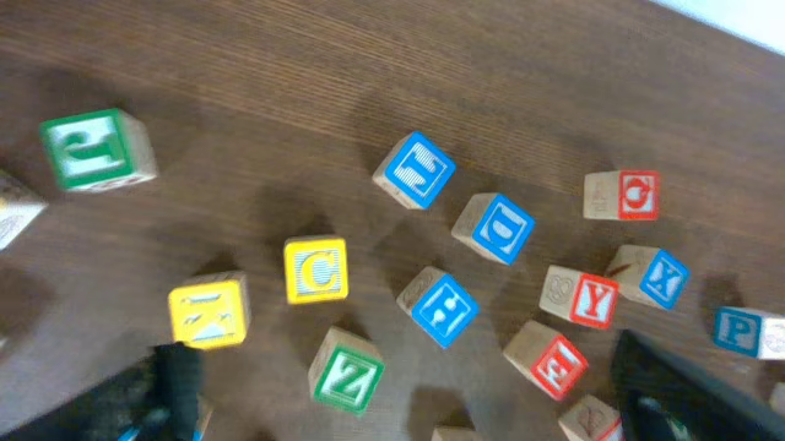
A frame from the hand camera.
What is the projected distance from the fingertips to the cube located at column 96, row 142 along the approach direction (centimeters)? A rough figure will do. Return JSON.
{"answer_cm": 10}

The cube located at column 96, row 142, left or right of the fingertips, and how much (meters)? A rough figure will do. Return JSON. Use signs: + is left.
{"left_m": 0.13}

